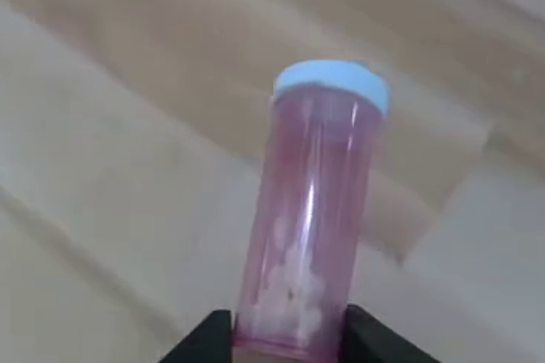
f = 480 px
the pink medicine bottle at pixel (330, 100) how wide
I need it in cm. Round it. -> Best guess: 2 cm.
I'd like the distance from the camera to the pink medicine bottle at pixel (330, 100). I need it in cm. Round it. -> That's 10 cm.
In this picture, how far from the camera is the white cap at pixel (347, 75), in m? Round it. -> Close to 0.10 m.
